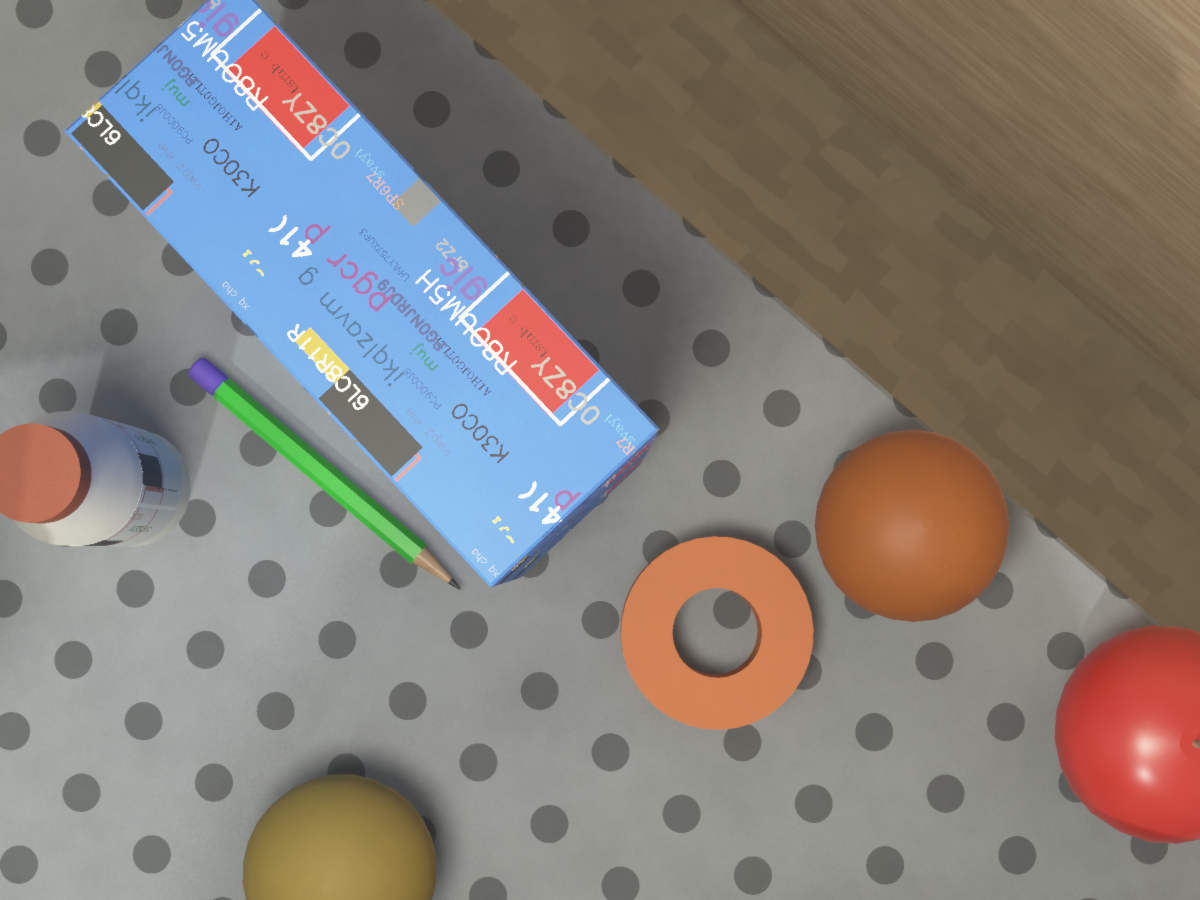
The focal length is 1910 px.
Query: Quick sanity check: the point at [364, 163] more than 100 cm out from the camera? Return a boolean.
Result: False
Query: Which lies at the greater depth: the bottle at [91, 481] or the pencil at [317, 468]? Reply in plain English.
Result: My answer is the pencil.
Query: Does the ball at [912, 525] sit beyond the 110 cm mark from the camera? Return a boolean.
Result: False
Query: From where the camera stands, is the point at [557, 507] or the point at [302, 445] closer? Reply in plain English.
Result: The point at [557, 507].
